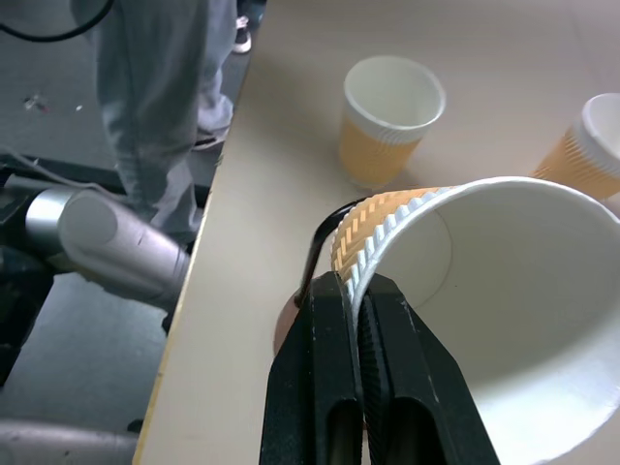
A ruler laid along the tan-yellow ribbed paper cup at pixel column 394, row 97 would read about 9.4 centimeters.
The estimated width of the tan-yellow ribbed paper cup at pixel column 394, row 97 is 6.3 centimeters.
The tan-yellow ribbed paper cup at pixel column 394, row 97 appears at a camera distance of 29.6 centimeters.
